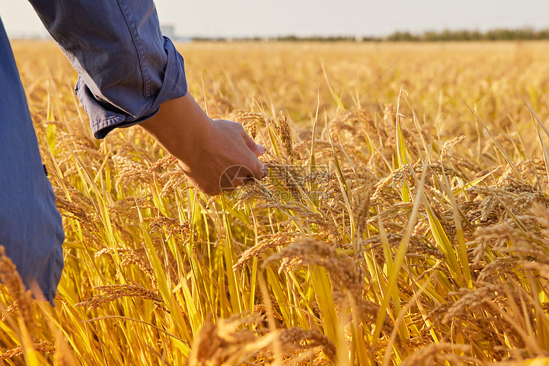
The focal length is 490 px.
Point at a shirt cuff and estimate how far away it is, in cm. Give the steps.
Position in the image: (120, 118)
Opposite edges: (90, 120), (184, 70)
Size in pixels = √((184 - 90)² + (120 - 70)²) = 106 px
Actual size ≈ 13.5 cm
Distance = focal length · actual size / size in pixels = 490 · 13.5 / 106 = 62.4 cm
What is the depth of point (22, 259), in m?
0.484
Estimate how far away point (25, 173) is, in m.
0.488
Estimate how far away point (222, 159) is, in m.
0.705
